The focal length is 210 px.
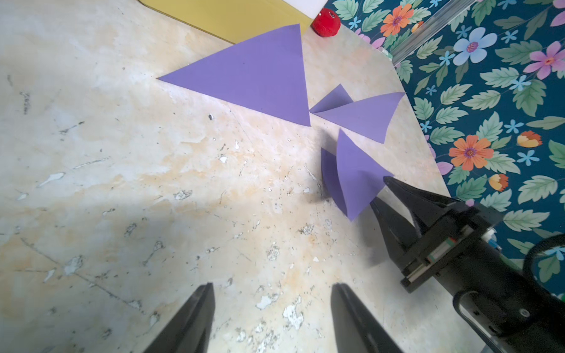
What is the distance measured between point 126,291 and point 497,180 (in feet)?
2.57

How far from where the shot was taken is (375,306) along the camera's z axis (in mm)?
265

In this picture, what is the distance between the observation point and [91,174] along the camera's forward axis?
0.15 m

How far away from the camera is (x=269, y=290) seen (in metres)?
0.20

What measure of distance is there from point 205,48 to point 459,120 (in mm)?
707

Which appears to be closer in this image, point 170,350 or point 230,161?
point 170,350

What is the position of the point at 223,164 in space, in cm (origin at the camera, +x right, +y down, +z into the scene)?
(-6.1, -1.2, 21.4)

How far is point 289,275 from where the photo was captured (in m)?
0.21

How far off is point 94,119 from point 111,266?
0.11m

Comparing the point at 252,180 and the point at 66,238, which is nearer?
the point at 66,238

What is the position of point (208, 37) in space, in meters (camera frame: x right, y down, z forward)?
(-0.094, -0.165, 0.264)

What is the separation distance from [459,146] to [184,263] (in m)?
0.76

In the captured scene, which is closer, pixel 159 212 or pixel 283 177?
pixel 159 212

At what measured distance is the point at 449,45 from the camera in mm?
637

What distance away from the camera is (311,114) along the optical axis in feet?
1.09

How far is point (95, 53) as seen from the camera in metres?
0.18

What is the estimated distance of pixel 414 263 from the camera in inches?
8.33
